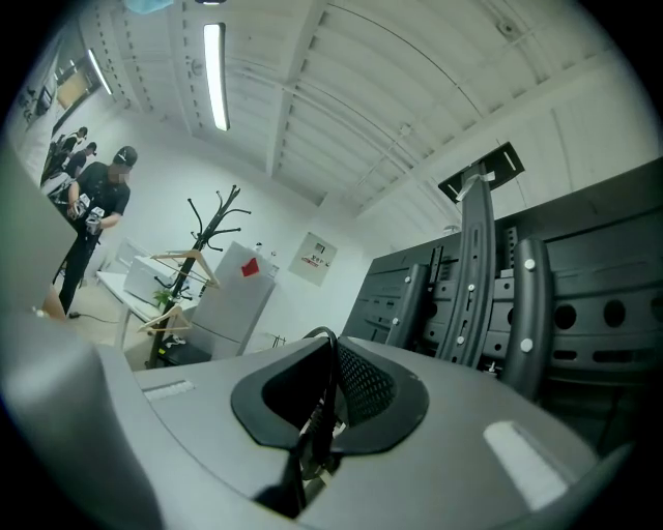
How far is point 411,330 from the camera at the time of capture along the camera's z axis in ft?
0.85

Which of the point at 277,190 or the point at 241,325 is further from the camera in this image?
the point at 277,190

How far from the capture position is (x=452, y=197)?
0.42 metres

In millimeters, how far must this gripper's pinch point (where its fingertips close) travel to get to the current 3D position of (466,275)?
272

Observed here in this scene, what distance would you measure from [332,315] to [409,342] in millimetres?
1849

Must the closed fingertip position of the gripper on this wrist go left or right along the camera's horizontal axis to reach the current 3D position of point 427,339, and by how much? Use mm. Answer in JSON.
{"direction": "right", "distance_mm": 178}

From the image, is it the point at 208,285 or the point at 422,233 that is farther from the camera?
the point at 422,233

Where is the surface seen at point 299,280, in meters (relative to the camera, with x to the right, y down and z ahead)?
(-0.415, 0.206, 1.900)

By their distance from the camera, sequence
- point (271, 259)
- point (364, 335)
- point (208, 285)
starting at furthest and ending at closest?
point (271, 259)
point (208, 285)
point (364, 335)

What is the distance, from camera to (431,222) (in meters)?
1.91

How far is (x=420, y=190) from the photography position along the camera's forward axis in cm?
157.5

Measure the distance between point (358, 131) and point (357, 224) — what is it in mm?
1345

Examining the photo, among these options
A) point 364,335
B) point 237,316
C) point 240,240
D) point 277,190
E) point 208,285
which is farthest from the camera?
point 277,190

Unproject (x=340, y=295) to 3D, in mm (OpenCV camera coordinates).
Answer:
(95, 438, 2094)

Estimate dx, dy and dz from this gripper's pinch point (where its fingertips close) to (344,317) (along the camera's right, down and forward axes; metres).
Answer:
(0.160, 0.694, 1.985)

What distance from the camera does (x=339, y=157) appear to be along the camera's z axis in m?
1.64

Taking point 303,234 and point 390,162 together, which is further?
point 303,234

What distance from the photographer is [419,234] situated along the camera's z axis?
226.8 cm

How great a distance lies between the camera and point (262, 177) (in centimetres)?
205.5

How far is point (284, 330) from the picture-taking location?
174.2 cm

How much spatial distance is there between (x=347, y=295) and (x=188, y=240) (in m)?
2.27

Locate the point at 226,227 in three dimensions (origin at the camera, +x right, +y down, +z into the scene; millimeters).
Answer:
(-1396, -474, 1780)

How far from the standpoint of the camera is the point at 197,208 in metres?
1.65

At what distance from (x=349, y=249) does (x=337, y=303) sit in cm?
78.1

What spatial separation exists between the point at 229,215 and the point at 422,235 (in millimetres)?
2824

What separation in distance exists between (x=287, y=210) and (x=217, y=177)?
1.20 meters

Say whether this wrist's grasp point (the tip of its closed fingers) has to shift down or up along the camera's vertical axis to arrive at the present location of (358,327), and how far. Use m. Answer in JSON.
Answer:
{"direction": "down", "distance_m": 0.214}
